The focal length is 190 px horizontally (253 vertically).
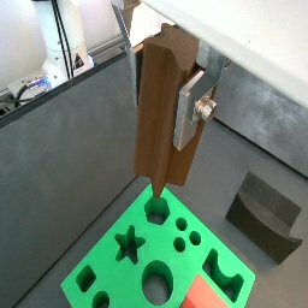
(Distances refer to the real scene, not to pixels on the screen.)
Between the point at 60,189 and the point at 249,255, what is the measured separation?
0.395 metres

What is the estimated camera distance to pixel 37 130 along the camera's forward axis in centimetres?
35.5

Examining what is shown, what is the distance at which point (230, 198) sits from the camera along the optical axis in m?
0.455

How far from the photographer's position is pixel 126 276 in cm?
30.9

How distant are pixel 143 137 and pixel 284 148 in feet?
1.681

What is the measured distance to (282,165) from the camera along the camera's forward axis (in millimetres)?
519

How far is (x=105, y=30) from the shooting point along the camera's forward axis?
96.9 cm

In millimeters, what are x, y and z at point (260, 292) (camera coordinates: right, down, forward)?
(205, 192, 347)

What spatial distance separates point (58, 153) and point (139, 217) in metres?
0.186

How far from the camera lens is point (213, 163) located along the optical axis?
1.689ft

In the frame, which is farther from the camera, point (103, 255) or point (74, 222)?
point (74, 222)

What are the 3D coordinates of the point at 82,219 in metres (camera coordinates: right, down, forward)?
(-0.142, 0.101, 0.392)

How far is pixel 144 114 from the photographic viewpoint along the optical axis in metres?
0.153

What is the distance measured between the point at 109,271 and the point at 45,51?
2.455 ft

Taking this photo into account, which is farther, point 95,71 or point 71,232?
point 95,71

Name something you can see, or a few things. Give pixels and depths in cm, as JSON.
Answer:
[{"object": "green board", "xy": [107, 276], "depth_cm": 30.8}]

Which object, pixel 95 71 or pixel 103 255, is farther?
pixel 95 71

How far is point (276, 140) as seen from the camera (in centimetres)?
52.4
